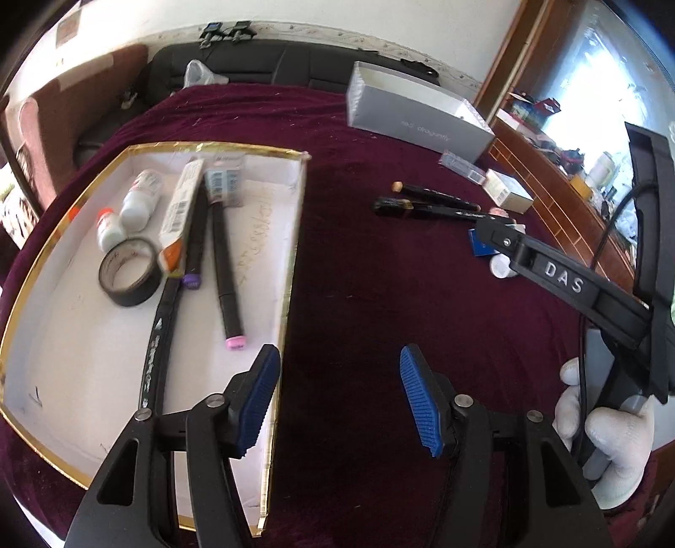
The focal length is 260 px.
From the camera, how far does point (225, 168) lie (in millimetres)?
190

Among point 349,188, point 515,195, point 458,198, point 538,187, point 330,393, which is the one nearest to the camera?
point 330,393

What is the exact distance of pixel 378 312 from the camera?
20.4 cm

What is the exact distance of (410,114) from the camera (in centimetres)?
37.3

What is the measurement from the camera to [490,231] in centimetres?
14.6

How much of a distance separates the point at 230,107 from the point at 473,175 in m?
0.476

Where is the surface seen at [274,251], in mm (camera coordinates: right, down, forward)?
(-55, -29, 210)

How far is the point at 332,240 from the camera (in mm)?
235

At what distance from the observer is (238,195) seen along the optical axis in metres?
0.218

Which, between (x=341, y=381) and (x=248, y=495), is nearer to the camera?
(x=248, y=495)

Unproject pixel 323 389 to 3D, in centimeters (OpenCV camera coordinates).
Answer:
(-1.0, 6.8, 15.9)

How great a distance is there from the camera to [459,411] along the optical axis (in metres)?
0.069

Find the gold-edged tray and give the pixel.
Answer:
(291, 235)

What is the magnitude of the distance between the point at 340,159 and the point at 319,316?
24.1 centimetres

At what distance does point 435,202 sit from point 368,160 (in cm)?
11.6

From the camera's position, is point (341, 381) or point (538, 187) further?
point (538, 187)

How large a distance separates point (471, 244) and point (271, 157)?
258 mm

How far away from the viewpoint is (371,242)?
0.247 m
